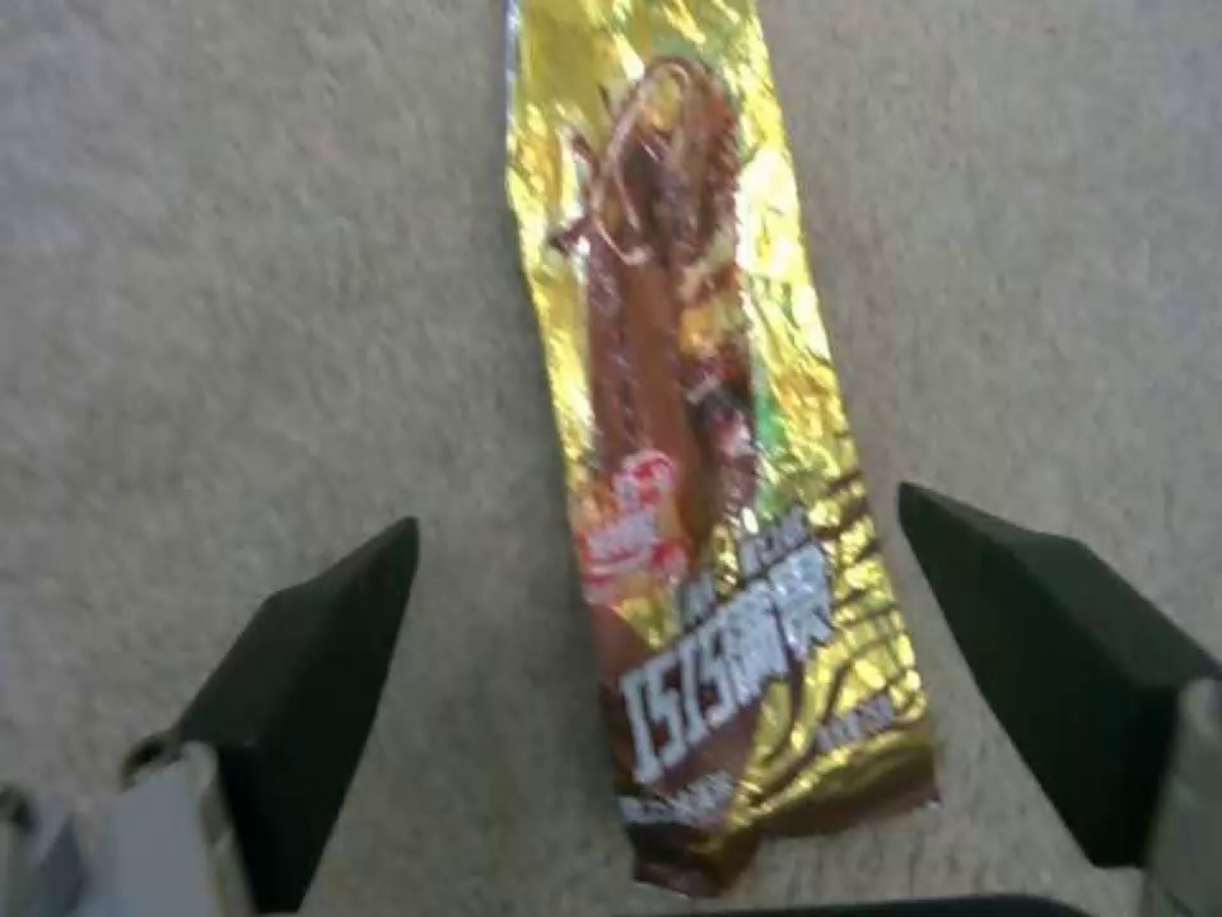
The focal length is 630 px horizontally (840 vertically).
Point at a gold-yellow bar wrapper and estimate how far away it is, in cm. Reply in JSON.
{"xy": [714, 470], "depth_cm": 13.7}
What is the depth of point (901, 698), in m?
0.140
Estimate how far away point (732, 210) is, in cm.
14.3
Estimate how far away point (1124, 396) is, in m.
0.189
